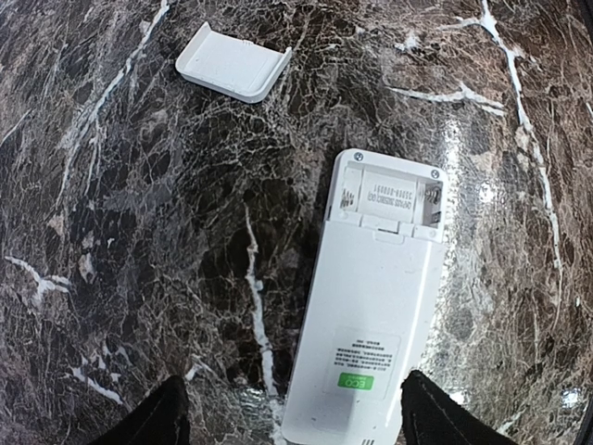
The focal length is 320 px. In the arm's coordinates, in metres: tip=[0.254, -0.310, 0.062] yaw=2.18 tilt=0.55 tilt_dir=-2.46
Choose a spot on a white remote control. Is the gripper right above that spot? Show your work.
White remote control: at (375, 306)
Going straight down, the gripper lands at: (299, 362)
Gap right in the picture ~ 0.032 m
Gap up in the picture ~ 0.024 m
Picture right, in the arm's axes = (cos(yaw), sin(yaw)) = (cos(2.18), sin(2.18)) = (-0.572, 0.820)
Picture up, in the arm's axes = (-sin(yaw), cos(yaw)) = (-0.820, -0.572)
Move = gap right * picture right + gap up * picture up = 0.032 * (-0.572, 0.820) + 0.024 * (-0.820, -0.572) = (-0.038, 0.013) m
Goal = tip + move = (0.254, -0.310) + (-0.038, 0.013) = (0.216, -0.297) m
Distance to move = sqrt((-0.038)**2 + 0.013**2) = 0.040 m
Lined up (within 0.02 m)? 0.040 >= 0.02, so no
